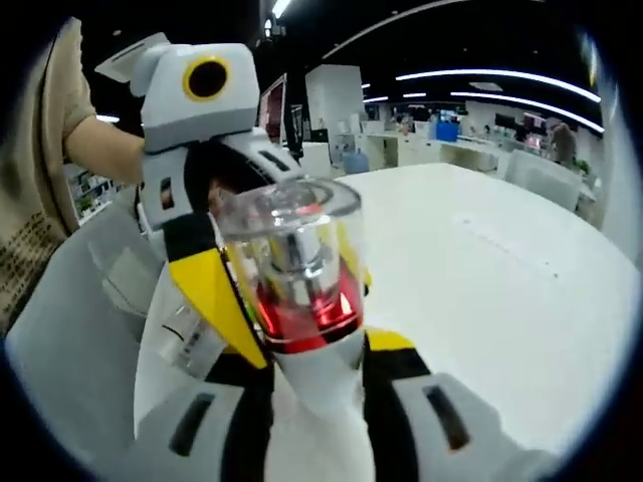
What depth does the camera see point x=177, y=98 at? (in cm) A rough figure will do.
Roughly 8 cm
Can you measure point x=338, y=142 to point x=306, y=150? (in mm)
Roughly 2438 mm
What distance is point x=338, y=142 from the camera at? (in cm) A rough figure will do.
Roughly 410 cm
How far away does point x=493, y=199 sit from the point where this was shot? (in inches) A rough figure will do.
Roughly 18 in
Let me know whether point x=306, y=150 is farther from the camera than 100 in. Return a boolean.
False
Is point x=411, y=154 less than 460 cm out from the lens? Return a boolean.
True
